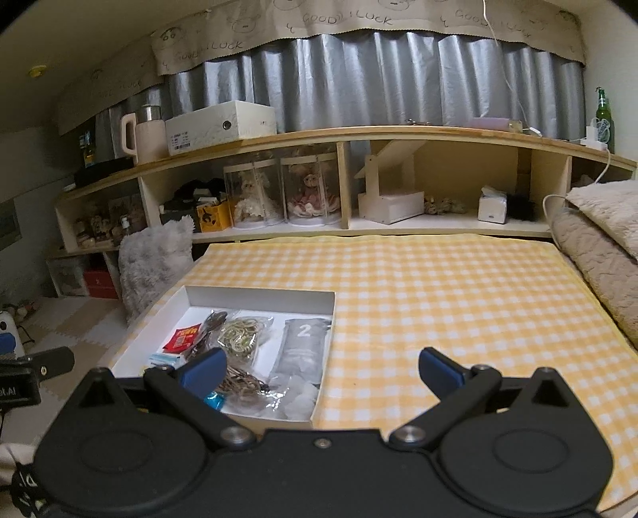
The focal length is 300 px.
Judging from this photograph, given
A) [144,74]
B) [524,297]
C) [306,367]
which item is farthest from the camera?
[144,74]

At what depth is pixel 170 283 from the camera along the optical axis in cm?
81.9

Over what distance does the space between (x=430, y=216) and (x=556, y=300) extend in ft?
1.632

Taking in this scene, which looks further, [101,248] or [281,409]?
[101,248]

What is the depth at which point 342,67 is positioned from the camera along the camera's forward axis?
887 mm

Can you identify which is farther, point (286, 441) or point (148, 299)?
point (148, 299)

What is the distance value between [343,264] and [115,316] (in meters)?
0.978

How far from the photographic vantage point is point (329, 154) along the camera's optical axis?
809mm

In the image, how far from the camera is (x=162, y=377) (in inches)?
3.04

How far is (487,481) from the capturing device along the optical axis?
37mm

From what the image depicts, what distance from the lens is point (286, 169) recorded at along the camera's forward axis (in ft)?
2.983

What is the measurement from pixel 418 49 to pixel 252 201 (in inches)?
32.11

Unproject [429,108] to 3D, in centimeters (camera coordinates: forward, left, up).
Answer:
(89.9, -37.4, 60.7)

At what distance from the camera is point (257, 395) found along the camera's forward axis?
0.358m

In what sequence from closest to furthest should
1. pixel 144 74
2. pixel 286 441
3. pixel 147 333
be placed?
pixel 286 441, pixel 147 333, pixel 144 74

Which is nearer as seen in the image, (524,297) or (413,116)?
(524,297)

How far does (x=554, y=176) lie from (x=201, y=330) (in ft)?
3.509

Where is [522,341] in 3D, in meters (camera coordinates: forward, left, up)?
(0.420, -0.339, -0.111)

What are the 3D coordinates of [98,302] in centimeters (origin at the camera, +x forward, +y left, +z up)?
(112.1, 109.7, -12.6)

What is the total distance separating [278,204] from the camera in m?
0.958

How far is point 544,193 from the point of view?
2.563 feet

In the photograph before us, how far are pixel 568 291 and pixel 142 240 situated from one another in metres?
1.224

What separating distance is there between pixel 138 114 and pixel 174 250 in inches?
21.04
